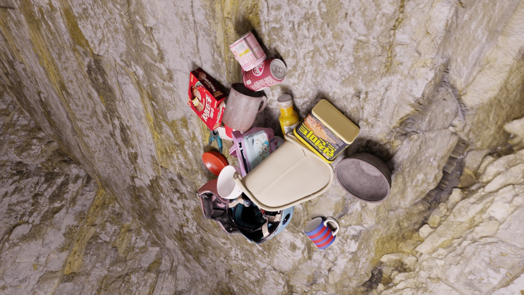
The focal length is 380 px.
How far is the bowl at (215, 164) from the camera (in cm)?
142.3
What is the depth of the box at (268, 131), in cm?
116.5
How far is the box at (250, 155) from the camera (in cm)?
108.0
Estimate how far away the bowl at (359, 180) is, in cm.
94.3
